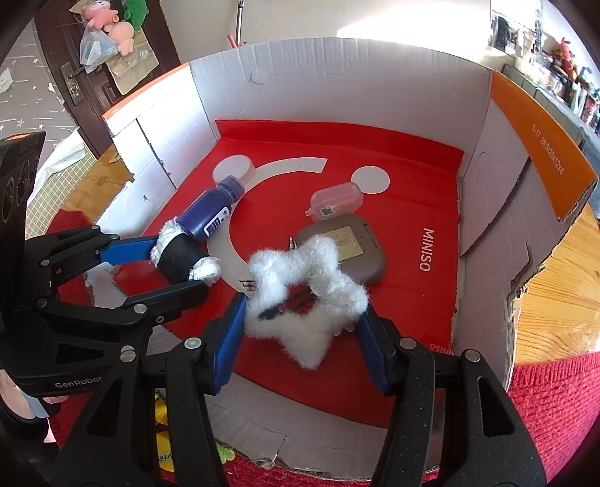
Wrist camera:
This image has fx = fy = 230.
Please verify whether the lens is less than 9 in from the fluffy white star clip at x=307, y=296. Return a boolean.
True
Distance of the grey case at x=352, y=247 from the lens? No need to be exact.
5 in from the camera.
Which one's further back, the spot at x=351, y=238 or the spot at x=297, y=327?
The spot at x=351, y=238, I'd say.
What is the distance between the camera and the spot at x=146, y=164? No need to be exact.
Approximately 7 in.
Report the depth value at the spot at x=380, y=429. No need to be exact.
I'd say 3 in.
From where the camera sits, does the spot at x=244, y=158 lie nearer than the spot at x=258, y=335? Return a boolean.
False
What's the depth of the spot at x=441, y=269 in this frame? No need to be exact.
About 5 in from the camera.
